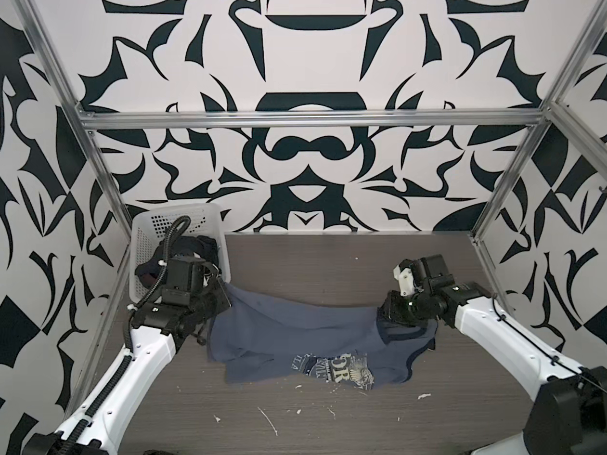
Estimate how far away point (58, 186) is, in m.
0.91
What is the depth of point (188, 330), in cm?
60.0
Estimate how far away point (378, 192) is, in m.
1.18
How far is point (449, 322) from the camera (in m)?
0.63
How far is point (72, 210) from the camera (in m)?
0.95
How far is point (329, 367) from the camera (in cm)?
91.9
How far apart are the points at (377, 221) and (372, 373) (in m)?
0.56
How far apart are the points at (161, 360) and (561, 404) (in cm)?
51.5
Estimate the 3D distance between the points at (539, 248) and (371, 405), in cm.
63.0
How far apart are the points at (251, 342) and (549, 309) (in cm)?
76.6
